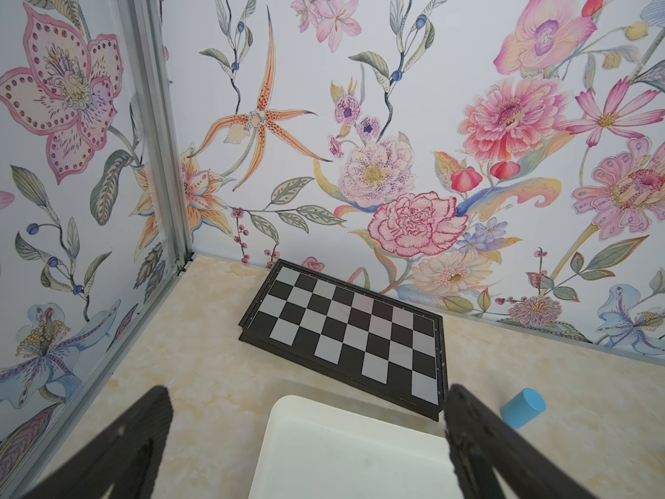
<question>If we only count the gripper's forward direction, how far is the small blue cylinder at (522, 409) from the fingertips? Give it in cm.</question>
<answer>Close to 18.5 cm.</answer>
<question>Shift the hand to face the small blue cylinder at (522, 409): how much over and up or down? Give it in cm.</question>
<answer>Jog 29.4 cm right and 27.8 cm down.</answer>
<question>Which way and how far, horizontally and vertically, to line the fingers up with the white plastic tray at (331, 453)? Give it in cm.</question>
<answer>Slide 2.7 cm right and 28.7 cm down.</answer>
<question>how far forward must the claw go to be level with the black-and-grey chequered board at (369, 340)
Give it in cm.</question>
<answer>Estimated 26.3 cm.</answer>
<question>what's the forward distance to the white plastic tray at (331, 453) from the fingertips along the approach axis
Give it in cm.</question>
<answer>Approx. 13.8 cm.</answer>
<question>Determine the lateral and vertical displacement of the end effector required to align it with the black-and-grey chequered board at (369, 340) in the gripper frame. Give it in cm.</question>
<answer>Shift 9.4 cm right and 23.5 cm down.</answer>
